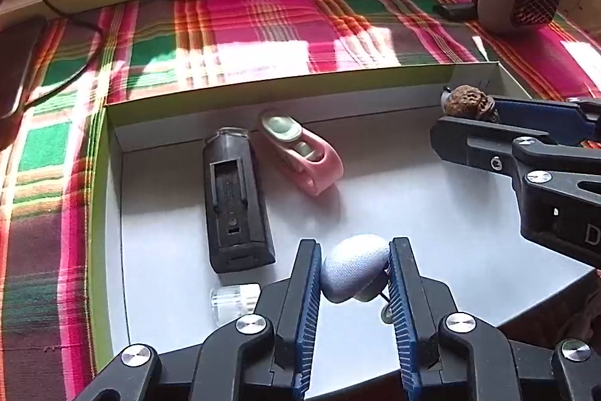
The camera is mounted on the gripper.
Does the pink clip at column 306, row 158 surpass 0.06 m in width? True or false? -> false
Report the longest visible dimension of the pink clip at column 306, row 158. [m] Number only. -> 0.050
